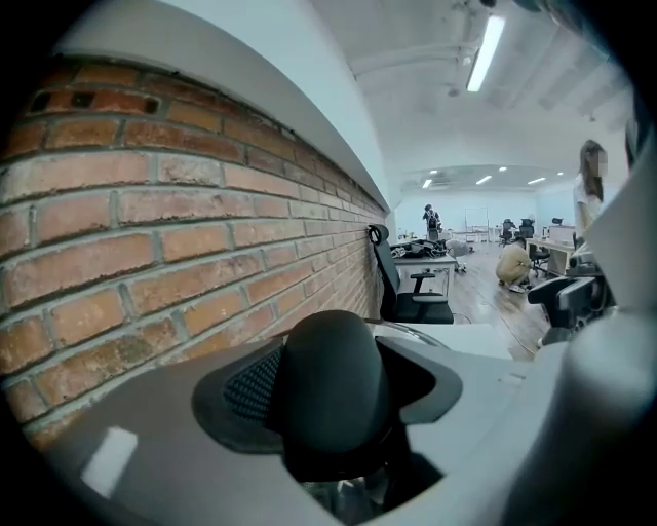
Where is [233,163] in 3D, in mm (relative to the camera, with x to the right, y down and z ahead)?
(-184, -192, 246)

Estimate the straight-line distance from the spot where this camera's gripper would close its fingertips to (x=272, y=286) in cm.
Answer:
26.1

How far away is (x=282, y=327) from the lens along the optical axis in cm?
35.2

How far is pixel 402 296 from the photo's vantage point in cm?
131.0

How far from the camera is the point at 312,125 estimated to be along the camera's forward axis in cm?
34.0

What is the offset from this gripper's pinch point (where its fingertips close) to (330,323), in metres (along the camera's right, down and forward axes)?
(-0.006, -0.007, 0.002)

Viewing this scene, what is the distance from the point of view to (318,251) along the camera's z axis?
524mm

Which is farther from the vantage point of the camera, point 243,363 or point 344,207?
point 344,207

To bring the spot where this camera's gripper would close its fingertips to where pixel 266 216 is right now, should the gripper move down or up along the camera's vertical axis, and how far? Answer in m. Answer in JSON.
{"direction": "up", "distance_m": 0.156}

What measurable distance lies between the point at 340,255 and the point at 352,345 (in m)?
0.601

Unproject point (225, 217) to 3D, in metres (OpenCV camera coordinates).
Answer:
(-0.180, -0.079, 0.239)

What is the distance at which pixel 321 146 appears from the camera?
458mm

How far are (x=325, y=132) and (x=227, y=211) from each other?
362mm

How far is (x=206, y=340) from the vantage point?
194 mm

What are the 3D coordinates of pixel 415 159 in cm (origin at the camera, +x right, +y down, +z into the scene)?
(149.2, -174.1, 214.9)

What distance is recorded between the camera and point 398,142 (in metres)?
2.156

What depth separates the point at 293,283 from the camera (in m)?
0.398

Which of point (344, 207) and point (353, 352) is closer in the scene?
point (353, 352)

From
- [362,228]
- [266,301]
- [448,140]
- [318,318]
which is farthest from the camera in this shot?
[448,140]

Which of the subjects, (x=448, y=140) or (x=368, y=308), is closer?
(x=368, y=308)

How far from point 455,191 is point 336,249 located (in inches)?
229.42

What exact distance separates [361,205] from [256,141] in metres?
0.946

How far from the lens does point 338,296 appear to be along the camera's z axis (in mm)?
649

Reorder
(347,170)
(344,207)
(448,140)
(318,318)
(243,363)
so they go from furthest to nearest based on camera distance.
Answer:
1. (448,140)
2. (344,207)
3. (347,170)
4. (318,318)
5. (243,363)

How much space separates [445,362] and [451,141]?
10.686ft

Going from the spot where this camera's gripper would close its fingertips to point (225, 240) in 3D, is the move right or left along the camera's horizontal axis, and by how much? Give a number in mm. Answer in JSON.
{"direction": "left", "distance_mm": 186}

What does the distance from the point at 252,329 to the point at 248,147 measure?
0.386m
